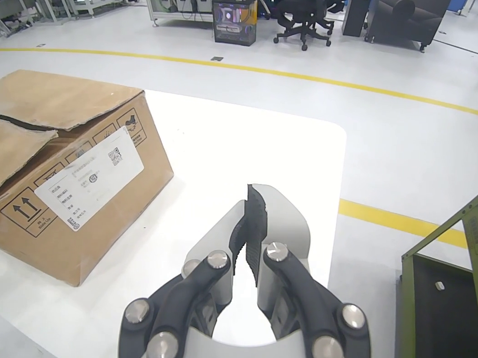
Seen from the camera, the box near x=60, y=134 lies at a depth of 24.1 centimeters.
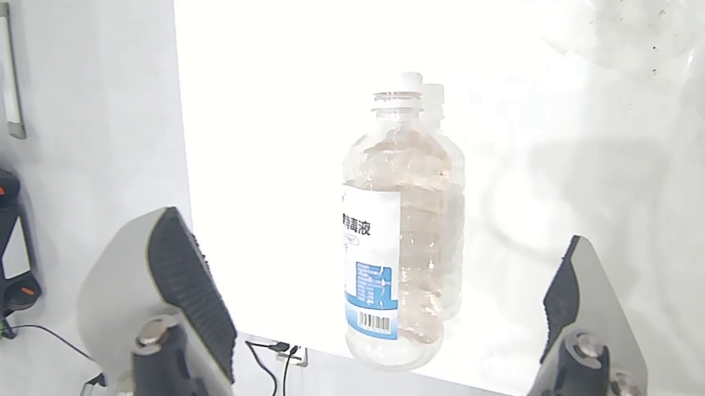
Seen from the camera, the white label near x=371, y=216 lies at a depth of 21.0 centimeters.
